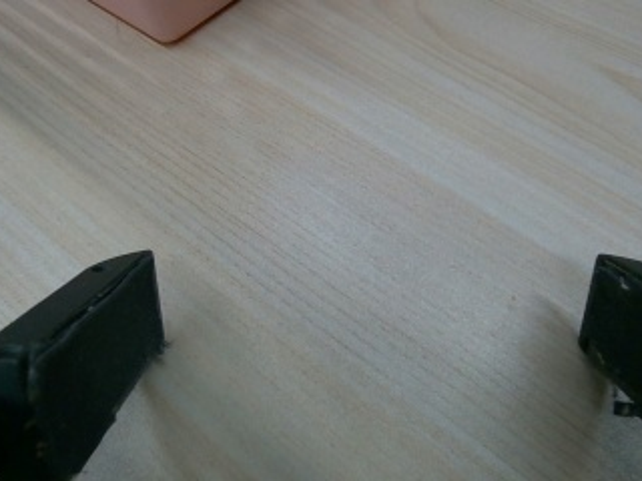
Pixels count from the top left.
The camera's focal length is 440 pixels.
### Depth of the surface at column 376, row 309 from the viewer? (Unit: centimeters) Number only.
12.5

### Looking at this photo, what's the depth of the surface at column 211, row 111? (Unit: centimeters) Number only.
16.4

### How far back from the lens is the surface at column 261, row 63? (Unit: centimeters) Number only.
17.7

